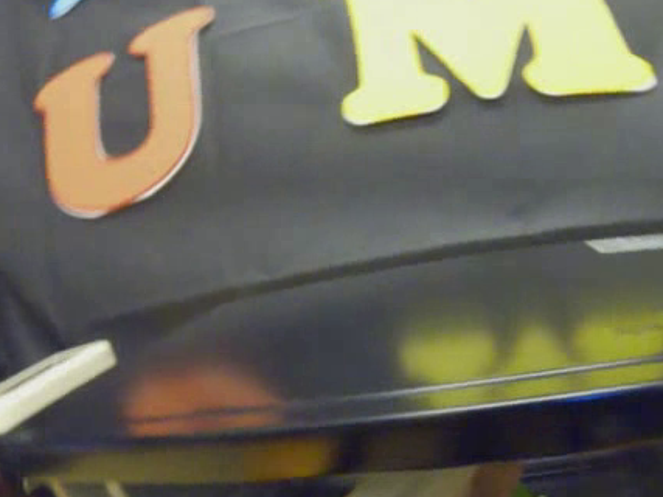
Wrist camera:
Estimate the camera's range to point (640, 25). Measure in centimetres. From the viewpoint of this photo, point (640, 25) is 42.7 centimeters away.
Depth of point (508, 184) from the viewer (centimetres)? The depth of point (508, 184) is 48.8 centimeters.
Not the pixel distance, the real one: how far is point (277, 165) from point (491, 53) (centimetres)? A string stretched from point (277, 165) to point (491, 53) would measure 27.2 centimeters.
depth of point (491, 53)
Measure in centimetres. The depth of point (491, 53) is 49.1 centimeters.
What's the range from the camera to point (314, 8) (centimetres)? The distance between the lens and point (314, 8) is 55.7 centimeters.
